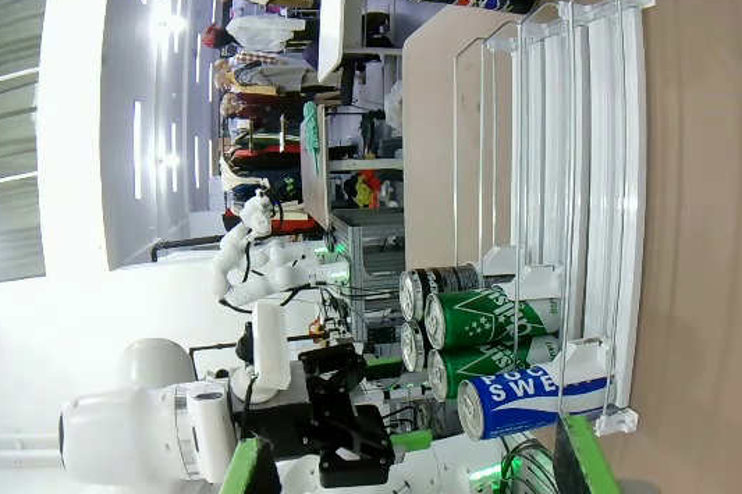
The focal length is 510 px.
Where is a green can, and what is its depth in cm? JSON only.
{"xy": [474, 317], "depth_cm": 46.1}
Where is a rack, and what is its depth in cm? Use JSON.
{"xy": [551, 146], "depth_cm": 48.5}
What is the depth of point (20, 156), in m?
2.971
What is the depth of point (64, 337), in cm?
349.8
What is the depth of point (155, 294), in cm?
378.8
